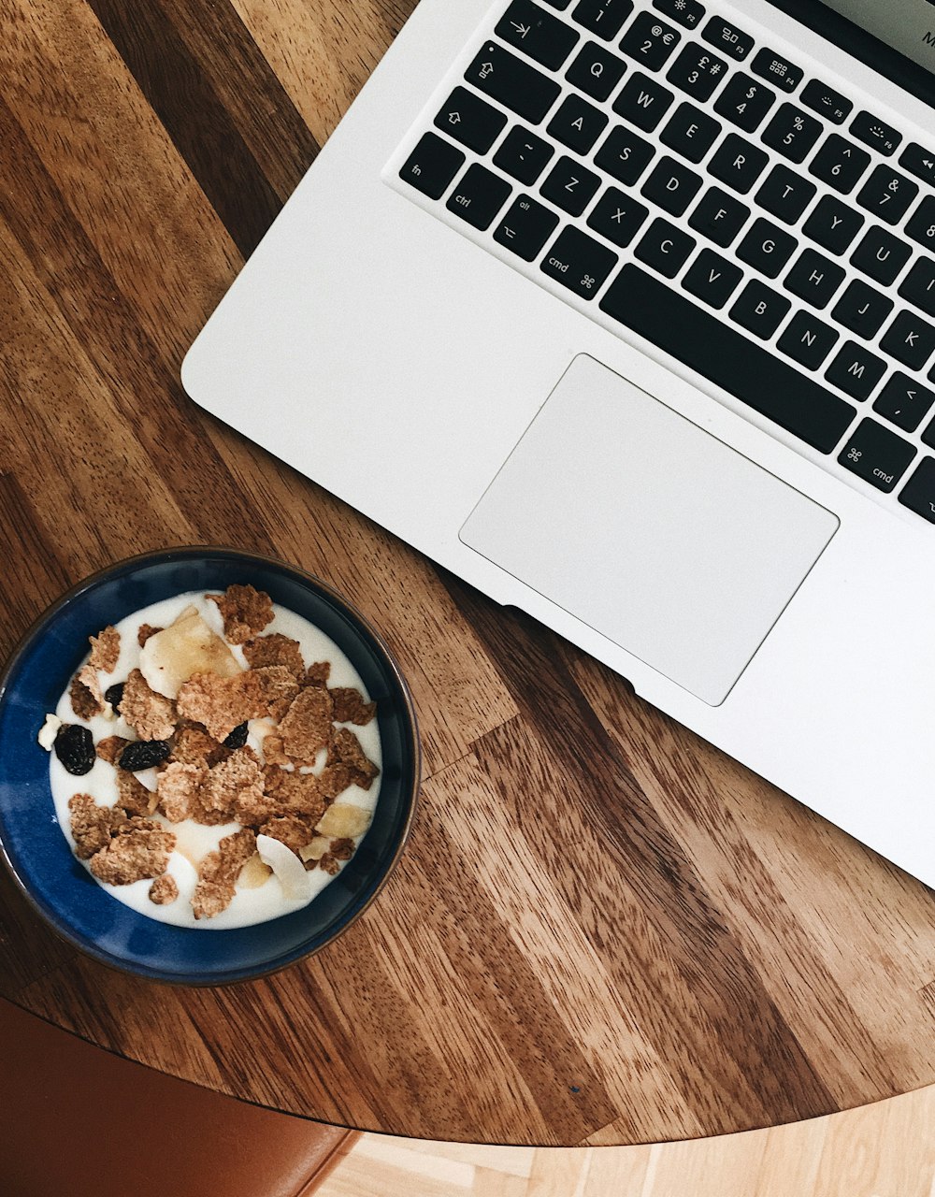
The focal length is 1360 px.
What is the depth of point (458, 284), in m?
0.45
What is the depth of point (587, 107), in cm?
45.0
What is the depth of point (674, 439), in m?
0.46
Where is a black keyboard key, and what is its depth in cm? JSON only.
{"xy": [726, 358], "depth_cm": 45.3}
